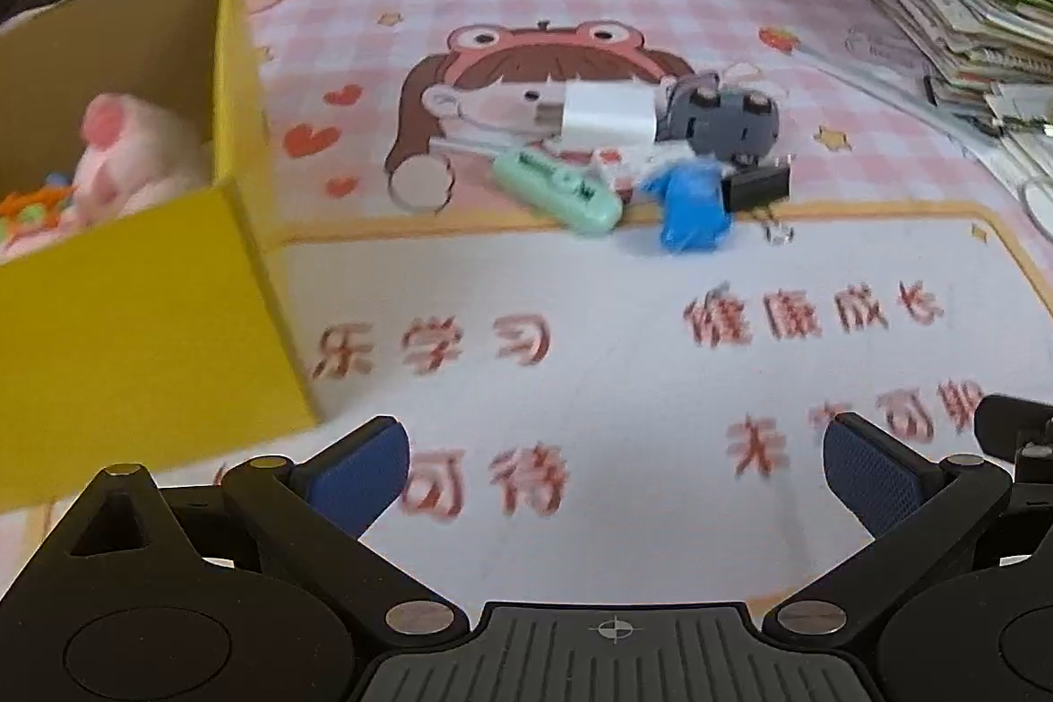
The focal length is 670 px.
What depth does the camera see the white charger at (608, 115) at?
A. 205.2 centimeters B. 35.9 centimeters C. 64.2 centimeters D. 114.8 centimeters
B
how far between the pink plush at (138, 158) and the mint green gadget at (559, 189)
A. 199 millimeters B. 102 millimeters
A
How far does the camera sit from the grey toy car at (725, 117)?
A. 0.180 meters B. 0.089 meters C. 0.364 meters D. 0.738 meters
C
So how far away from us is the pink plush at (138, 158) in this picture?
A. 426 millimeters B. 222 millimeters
B
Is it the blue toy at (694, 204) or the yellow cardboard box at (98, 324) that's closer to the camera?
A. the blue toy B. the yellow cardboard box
B
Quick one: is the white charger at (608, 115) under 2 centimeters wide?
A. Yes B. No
B
